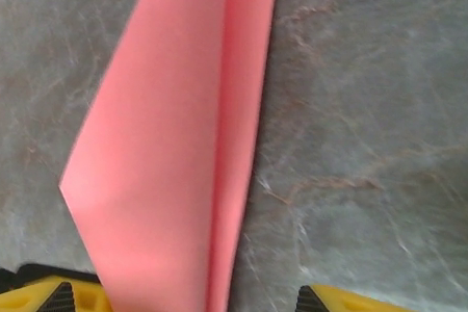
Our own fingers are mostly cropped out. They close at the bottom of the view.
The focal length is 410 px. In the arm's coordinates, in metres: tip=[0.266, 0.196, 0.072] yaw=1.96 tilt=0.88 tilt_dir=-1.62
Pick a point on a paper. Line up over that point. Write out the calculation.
Paper: at (155, 180)
Spot straight below the gripper: (316, 241)
Error right in the image ≈ -0.034 m
Error up in the image ≈ 0.020 m
Image right, in the arm's axes = (cos(yaw), sin(yaw)) = (cos(1.96), sin(1.96)) = (-0.379, 0.925)
Image up, in the arm's axes = (-sin(yaw), cos(yaw)) = (-0.925, -0.379)
Move = error right * image right + error up * image up = -0.034 * (-0.379, 0.925) + 0.020 * (-0.925, -0.379) = (-0.006, -0.039) m
Goal = tip + move = (0.266, 0.196) + (-0.006, -0.039) = (0.260, 0.157) m
Length of the move = sqrt((-0.006)^2 + (-0.039)^2) = 0.039 m
Lined up already (within 0.02 m)? 0.039 >= 0.02, so no
